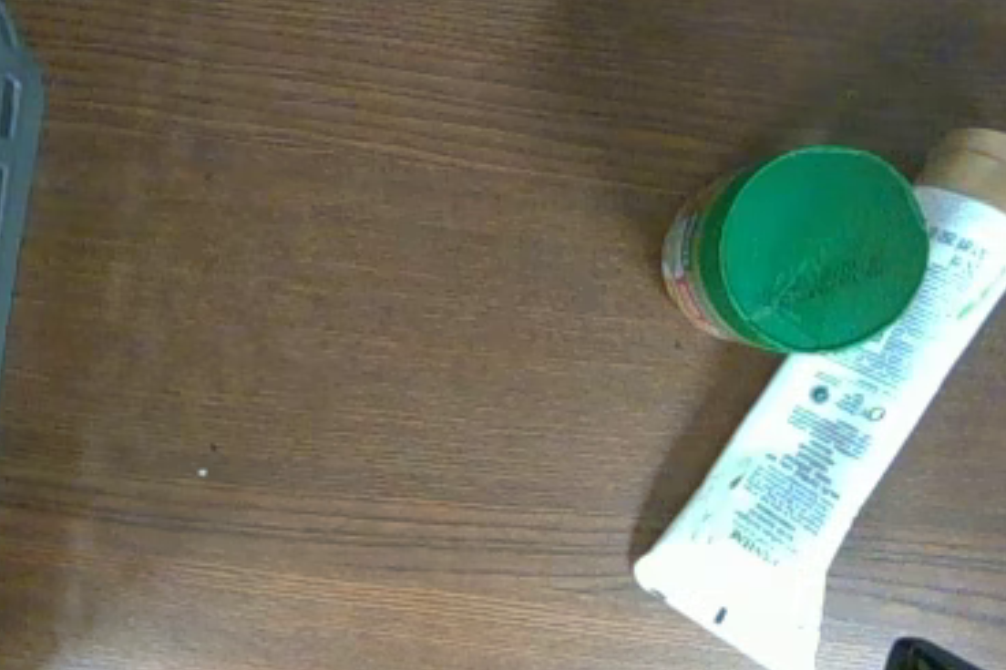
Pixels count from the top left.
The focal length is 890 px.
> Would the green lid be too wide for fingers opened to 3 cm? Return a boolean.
True
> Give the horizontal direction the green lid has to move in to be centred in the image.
left
